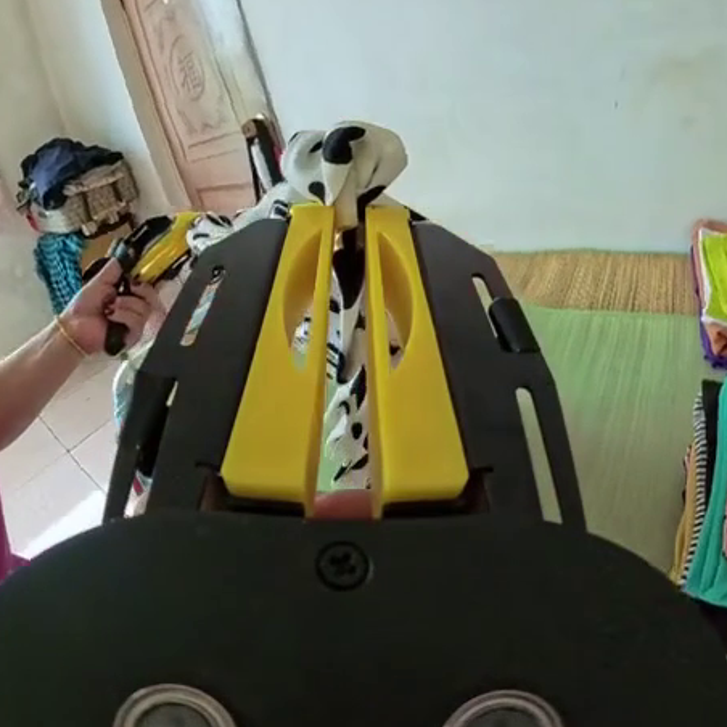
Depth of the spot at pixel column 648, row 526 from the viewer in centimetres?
about 55.3 cm
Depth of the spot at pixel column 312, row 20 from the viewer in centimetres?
about 107.2 cm
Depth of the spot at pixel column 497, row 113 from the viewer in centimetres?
about 100.5 cm
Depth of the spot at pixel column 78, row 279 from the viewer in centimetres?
about 215.1 cm
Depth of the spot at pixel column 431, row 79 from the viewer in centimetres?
about 103.2 cm
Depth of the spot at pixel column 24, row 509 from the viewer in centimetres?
about 177.8 cm
